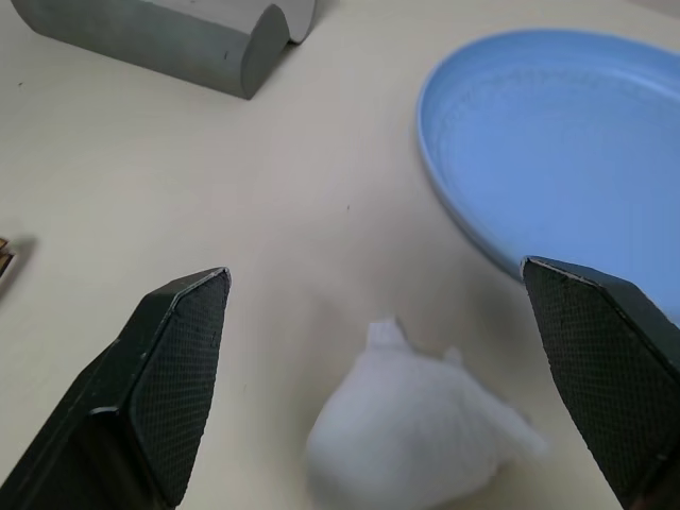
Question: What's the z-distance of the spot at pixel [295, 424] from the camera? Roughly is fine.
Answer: Roughly 14 centimetres

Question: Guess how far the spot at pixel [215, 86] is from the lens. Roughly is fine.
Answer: Roughly 23 centimetres

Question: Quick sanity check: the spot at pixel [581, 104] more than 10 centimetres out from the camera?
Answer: Yes

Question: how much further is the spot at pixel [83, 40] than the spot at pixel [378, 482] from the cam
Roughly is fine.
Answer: Roughly 13 centimetres

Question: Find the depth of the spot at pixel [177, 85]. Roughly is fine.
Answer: Roughly 24 centimetres

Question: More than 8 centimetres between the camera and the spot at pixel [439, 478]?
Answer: Yes

